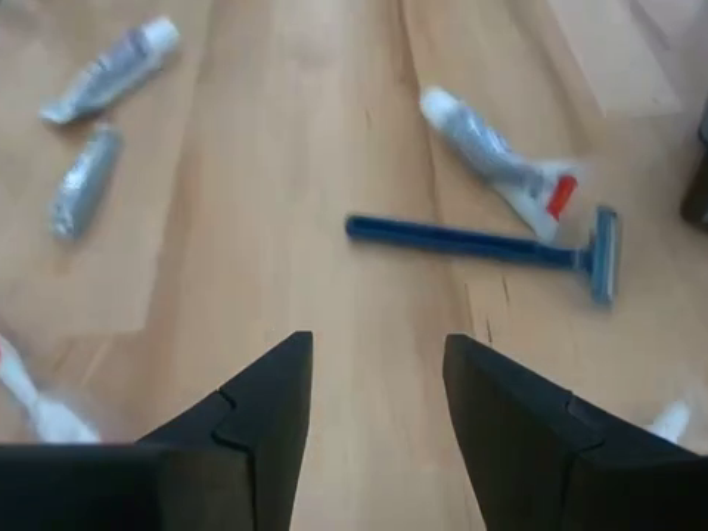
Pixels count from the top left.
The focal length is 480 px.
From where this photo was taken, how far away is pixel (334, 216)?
23 centimetres
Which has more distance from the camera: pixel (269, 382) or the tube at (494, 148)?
the tube at (494, 148)
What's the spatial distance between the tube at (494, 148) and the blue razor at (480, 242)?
4 centimetres
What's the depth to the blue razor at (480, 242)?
21 centimetres
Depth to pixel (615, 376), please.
18 centimetres
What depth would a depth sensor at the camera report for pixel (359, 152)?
26 centimetres
